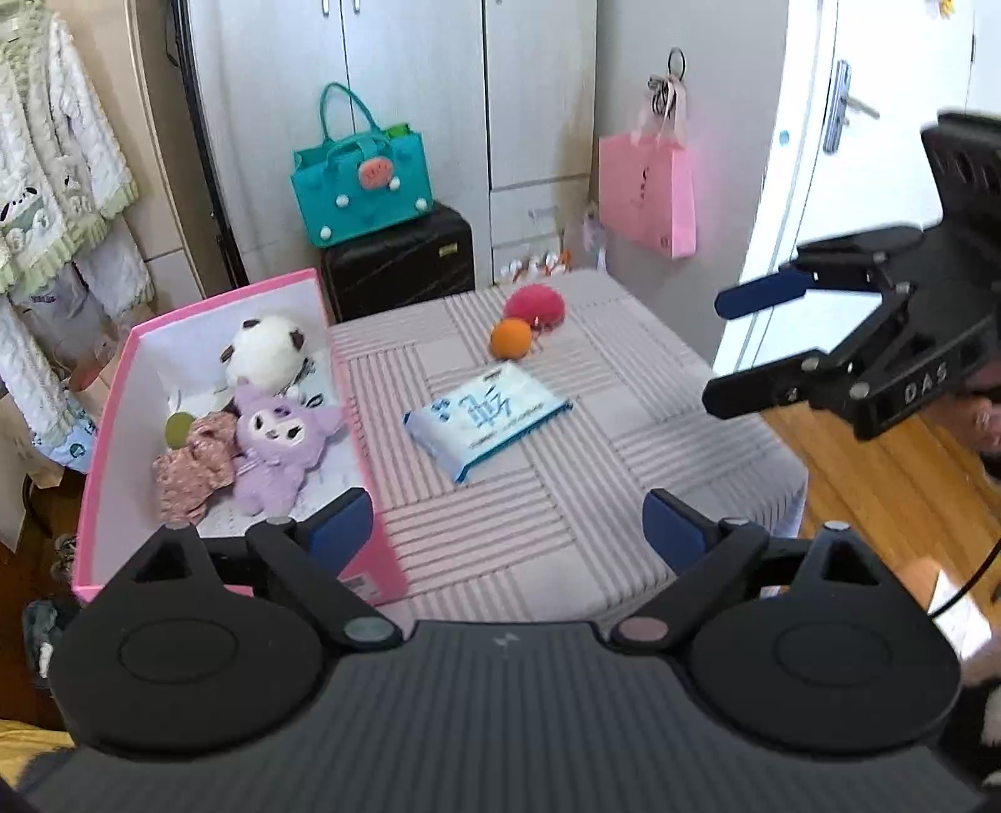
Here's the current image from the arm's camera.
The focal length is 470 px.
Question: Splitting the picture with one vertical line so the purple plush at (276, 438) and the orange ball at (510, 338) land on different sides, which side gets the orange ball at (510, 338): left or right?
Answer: right

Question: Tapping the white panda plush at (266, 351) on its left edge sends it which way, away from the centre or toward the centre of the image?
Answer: toward the centre

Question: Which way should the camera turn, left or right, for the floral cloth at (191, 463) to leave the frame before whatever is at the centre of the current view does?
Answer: right

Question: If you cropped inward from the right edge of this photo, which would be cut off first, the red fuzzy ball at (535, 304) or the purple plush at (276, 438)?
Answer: the red fuzzy ball

